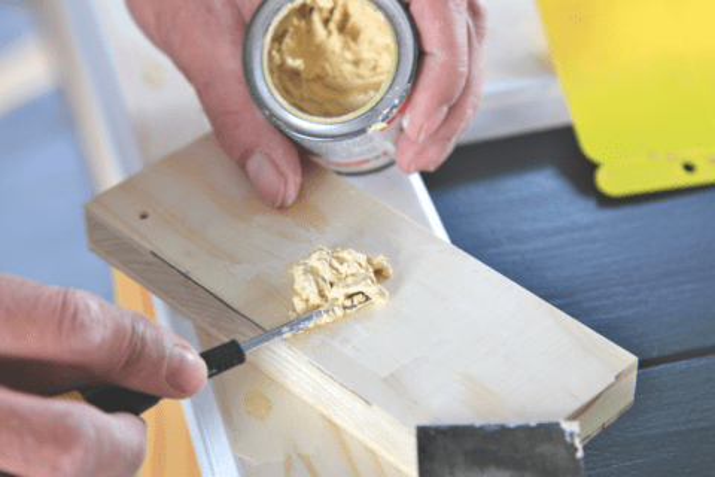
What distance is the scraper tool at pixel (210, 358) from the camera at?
Its depth is about 0.322 m.
